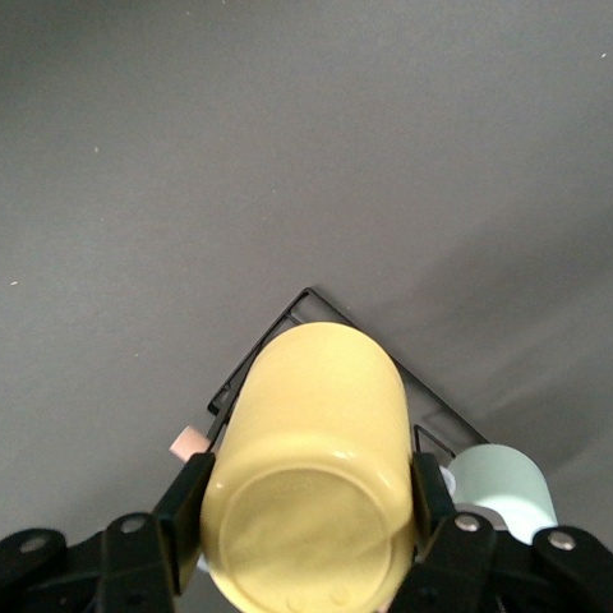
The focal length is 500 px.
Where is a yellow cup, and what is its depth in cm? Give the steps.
Position in the image: (308, 526)
Edge pixels: (215, 468), (409, 468)
Size in pixels = 409 - 215 = 194 px
Actual size ≈ 5.6 cm
Distance = focal length × actual size / size in pixels = 500 × 5.6 / 194 = 14.4 cm
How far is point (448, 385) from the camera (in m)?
0.411
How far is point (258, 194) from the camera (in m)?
0.378
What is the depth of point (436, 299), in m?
0.395
